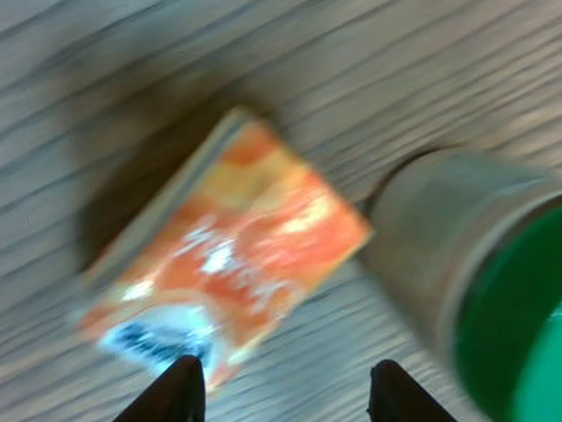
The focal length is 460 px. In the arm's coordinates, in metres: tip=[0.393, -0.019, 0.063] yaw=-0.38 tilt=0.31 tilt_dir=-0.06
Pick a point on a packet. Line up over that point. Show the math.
Packet: at (247, 229)
Where the gripper would land: (256, 302)
Offset right in the image ~ -0.002 m
Offset up in the image ~ 0.022 m
Image right, in the arm's axes = (cos(yaw), sin(yaw)) = (cos(-0.38), sin(-0.38)) = (0.929, -0.371)
Image up, in the arm's axes = (-sin(yaw), cos(yaw)) = (0.371, 0.929)
Move = offset right * image right + offset up * image up = -0.002 * (0.929, -0.371) + 0.022 * (0.371, 0.929) = (0.006, 0.021) m
Target = tip + move = (0.393, -0.019) + (0.006, 0.021) = (0.399, 0.002) m
Length of the move = sqrt(0.006**2 + 0.021**2) = 0.022 m
Lined up to begin with (within 0.02 m)? 0.022 >= 0.02, so no
